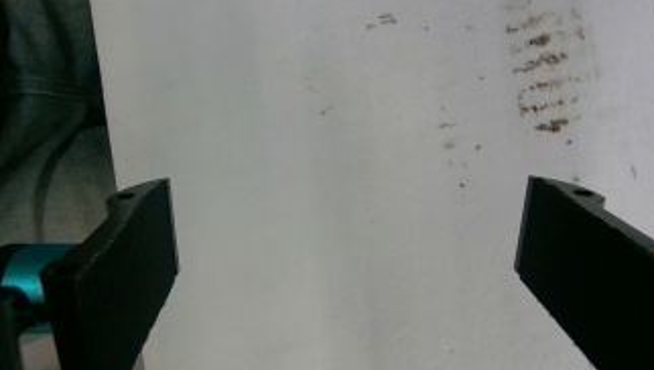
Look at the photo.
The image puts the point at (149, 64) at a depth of 245 mm.
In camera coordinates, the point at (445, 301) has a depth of 245 mm.
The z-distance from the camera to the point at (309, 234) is 245 mm.
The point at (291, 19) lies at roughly 243 mm from the camera.
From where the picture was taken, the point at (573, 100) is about 242 mm away.
